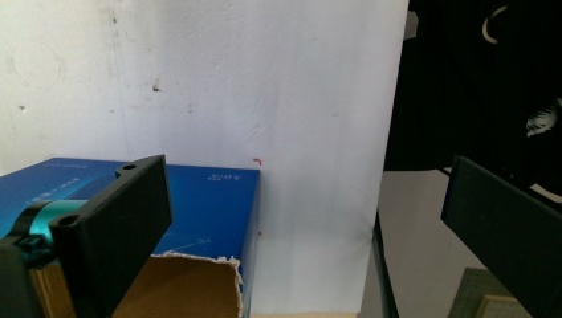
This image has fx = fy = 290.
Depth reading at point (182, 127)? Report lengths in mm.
~324 millimetres
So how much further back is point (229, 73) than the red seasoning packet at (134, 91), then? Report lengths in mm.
red seasoning packet not found
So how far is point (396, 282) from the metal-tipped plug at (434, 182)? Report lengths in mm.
not visible
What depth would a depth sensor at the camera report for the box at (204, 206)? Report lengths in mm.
~250 millimetres
